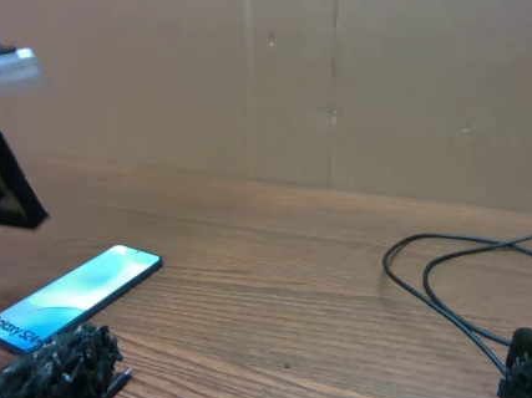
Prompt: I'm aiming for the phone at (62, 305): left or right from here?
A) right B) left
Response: B

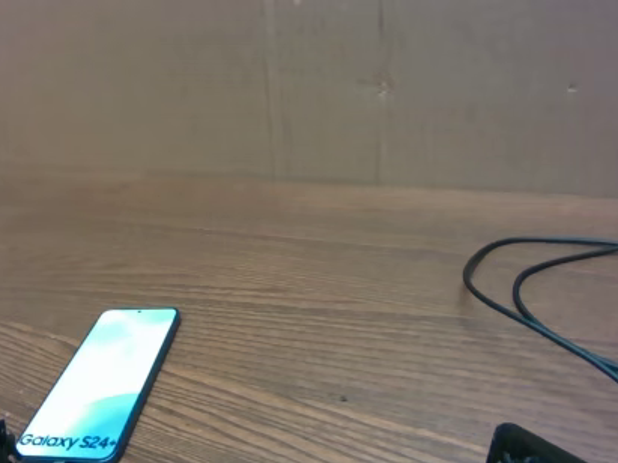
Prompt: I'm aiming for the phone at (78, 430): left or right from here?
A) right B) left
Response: B

